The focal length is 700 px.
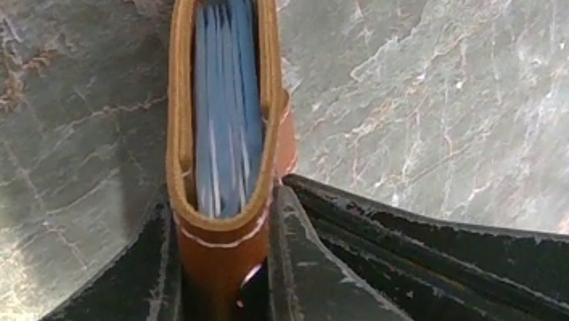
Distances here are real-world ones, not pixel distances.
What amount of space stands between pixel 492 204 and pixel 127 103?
21.2cm

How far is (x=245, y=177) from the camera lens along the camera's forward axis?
0.335ft

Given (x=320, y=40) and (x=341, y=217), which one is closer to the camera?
(x=341, y=217)

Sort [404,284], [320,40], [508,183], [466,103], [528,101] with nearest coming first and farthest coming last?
[404,284] < [320,40] < [466,103] < [528,101] < [508,183]

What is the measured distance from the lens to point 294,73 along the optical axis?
18.0 centimetres

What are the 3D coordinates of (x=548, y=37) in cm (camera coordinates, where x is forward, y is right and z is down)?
(27.7, 10.3, -4.9)

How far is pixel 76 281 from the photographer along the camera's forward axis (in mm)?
162

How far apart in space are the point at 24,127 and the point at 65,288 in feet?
0.15

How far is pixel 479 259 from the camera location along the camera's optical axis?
0.430ft

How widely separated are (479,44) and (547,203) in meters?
0.15

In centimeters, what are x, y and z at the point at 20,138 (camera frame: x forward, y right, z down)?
(13.3, -5.2, -0.4)

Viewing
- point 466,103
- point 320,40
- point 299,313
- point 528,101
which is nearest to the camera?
point 299,313

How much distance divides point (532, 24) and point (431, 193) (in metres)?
0.07

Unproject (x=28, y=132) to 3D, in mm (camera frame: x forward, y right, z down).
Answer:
(133, -50, -6)

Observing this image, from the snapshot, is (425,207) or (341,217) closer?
(341,217)

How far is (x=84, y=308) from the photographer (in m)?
0.08

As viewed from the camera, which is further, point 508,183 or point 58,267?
point 508,183

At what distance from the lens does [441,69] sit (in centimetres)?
23.1

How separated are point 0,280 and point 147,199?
0.122ft

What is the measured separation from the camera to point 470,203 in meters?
0.30

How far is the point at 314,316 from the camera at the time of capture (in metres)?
0.08

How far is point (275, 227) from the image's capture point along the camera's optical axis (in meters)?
0.12
